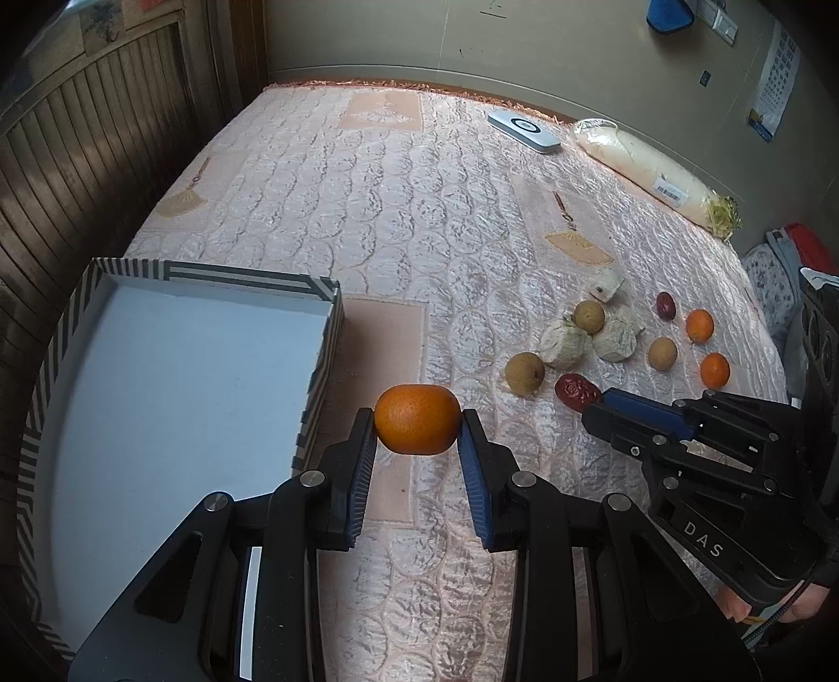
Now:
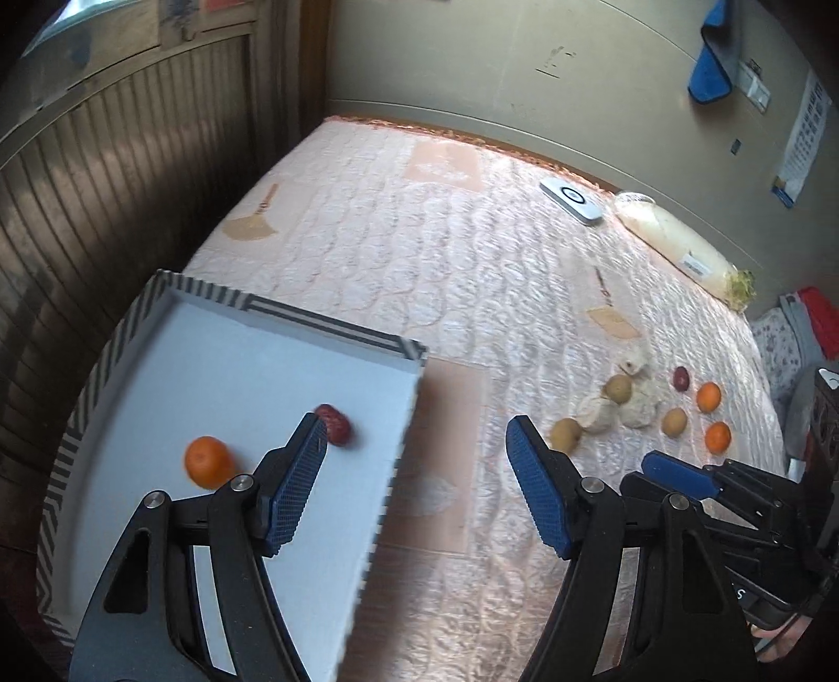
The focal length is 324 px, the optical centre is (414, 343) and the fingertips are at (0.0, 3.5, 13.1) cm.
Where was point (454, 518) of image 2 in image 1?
[394, 480]
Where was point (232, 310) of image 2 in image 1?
[158, 282]
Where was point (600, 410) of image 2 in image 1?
[564, 340]
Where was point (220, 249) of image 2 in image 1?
[154, 229]
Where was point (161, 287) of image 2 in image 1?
[98, 275]
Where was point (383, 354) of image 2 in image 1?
[297, 299]
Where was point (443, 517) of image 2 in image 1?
[380, 479]
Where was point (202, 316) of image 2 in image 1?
[136, 295]
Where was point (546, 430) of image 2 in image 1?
[501, 369]
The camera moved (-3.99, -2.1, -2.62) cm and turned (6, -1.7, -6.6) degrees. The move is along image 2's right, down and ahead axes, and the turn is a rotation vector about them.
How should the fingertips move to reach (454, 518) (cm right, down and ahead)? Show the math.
Match in image 1: (394, 480)
Lens distortion: too large to triangulate
Estimated depth ≈ 17.7 cm
Right of the camera ≈ 2.4 cm
Down from the camera ≈ 10.8 cm
From the fingertips = (right, down, depth) - fingertips = (2.4, 10.8, 17.7) - (0.0, 3.5, 13.1) = (2.4, 7.3, 4.6) cm
Would the fingertips close on that exact spot? no
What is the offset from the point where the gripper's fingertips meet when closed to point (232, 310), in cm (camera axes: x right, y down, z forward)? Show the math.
Match in image 1: (158, 282)
Lens distortion: too large to triangulate
Estimated depth ≈ 21.5 cm
Right of the camera ≈ -13.7 cm
Down from the camera ≈ -2.5 cm
From the fingertips = (right, down, depth) - fingertips = (-13.7, -2.5, 21.5) - (0.0, 3.5, 13.1) = (-13.7, -6.0, 8.4) cm
Would the fingertips close on that exact spot? no
